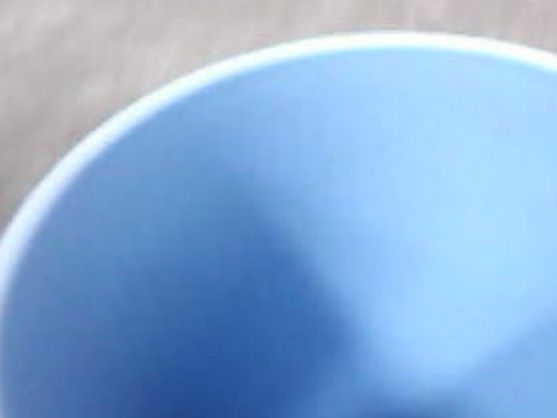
In this picture, how far from the camera is the cup seen at (393, 366)?
Answer: 13.6 centimeters
Is the surface at (481, 115) more remote from the camera than the surface at (399, 372)?
Answer: No
Estimate how far from the lens the surface at (533, 133) is.
Answer: 10.7 centimeters
